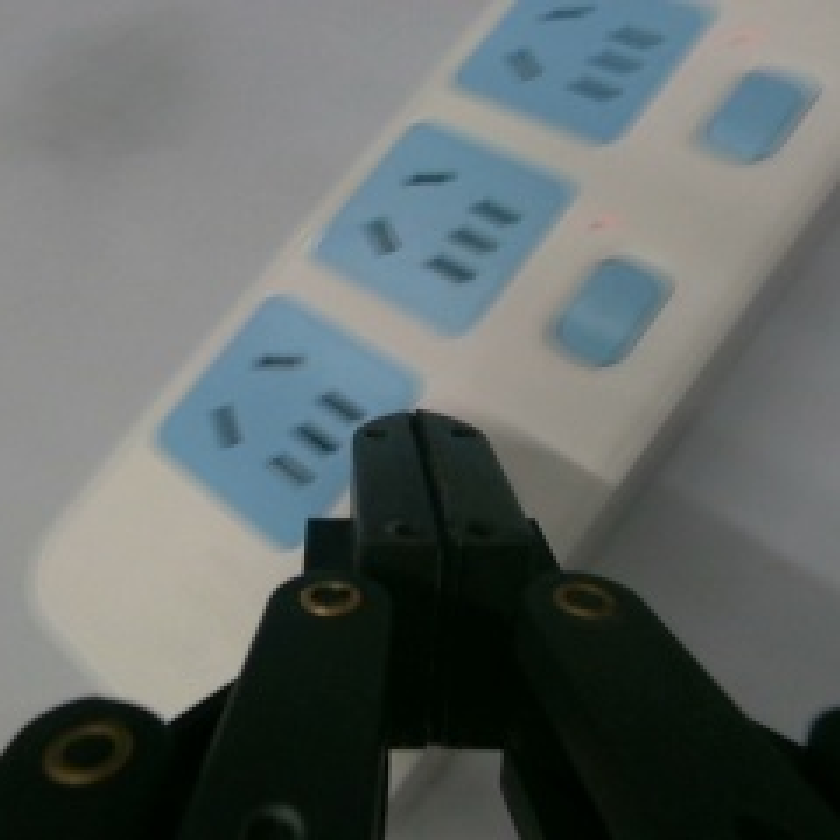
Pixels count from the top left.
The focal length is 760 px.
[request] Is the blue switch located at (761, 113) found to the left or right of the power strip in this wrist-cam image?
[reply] right
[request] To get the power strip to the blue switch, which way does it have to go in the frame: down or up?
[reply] up
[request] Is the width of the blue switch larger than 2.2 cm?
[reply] no
